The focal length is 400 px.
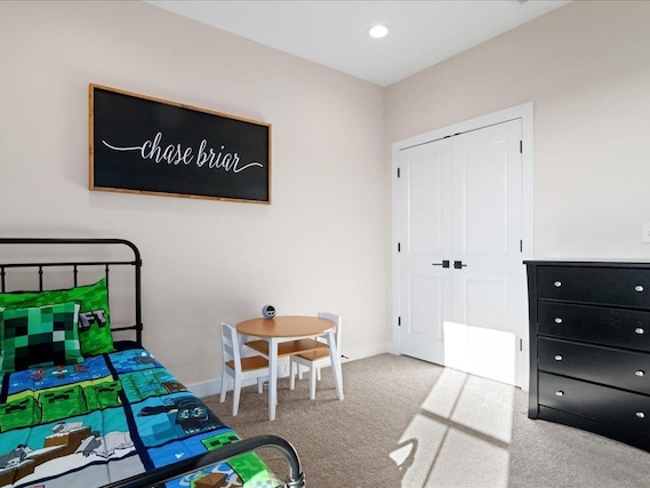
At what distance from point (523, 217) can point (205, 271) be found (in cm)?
245

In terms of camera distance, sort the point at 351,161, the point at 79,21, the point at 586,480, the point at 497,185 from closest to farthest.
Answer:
the point at 586,480 < the point at 79,21 < the point at 497,185 < the point at 351,161

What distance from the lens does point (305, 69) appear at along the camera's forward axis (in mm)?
3545

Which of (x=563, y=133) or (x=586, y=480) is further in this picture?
(x=563, y=133)

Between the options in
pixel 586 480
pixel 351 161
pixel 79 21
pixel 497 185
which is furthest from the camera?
pixel 351 161

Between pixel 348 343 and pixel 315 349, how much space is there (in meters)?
1.03

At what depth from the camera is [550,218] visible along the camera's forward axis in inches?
112

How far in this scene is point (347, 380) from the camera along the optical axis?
10.7 feet

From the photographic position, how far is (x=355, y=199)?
12.8 feet

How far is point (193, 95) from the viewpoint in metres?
2.93

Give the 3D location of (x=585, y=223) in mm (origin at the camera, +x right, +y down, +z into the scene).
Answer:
(1762, -139, 2641)

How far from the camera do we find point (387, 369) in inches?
139

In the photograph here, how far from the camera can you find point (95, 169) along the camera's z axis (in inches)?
99.3

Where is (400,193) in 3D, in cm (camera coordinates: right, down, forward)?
(77, -51, 400)

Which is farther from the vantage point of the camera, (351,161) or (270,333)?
(351,161)

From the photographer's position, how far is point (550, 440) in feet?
7.12

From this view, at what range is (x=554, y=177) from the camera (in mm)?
2813

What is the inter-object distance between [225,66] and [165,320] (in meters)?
1.96

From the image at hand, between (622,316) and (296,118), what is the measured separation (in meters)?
2.75

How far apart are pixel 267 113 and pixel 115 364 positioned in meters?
2.23

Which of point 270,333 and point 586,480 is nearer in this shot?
point 586,480

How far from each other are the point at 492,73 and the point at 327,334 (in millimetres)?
2470

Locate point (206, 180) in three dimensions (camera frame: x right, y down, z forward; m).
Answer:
(-0.88, -0.47, 2.95)
